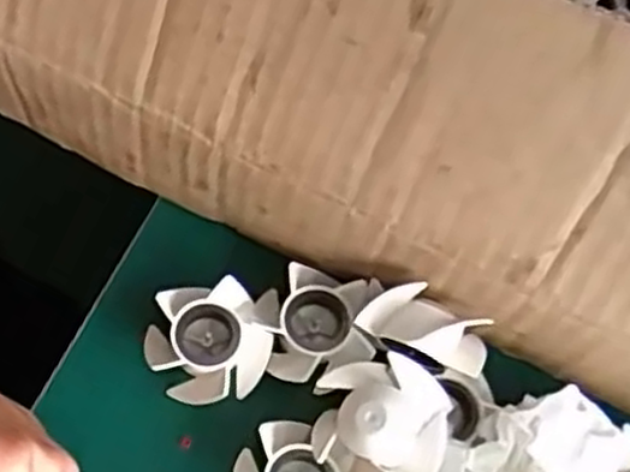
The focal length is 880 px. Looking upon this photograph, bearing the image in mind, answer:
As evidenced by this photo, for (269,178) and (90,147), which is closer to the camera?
(269,178)

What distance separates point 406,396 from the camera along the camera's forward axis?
28.9 centimetres

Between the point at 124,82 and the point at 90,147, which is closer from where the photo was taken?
the point at 124,82

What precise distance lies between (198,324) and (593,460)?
0.135m

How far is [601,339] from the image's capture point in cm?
28.4

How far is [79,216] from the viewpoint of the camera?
6.143 ft

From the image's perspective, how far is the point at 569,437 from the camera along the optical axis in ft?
0.941

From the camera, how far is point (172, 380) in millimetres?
314

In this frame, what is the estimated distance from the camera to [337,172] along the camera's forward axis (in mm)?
277

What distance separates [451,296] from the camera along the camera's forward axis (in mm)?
301

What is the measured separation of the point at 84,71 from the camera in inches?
11.33

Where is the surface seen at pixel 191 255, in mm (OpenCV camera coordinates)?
(-46, 7, 331)

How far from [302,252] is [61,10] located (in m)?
0.118

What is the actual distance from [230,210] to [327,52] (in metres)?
0.082

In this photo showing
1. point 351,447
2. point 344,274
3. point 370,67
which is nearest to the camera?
point 370,67

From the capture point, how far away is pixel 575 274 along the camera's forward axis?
272 millimetres

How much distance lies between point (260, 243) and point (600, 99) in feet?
0.433

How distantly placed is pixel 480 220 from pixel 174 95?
0.333ft

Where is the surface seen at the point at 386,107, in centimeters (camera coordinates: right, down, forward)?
(2.0, -3.7, 26.5)

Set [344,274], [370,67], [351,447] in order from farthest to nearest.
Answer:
[344,274] > [351,447] > [370,67]

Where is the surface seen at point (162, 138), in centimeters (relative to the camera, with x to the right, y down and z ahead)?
(-5.1, -3.3, 29.5)

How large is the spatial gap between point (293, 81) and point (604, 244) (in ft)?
0.327

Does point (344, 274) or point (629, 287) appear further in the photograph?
point (344, 274)
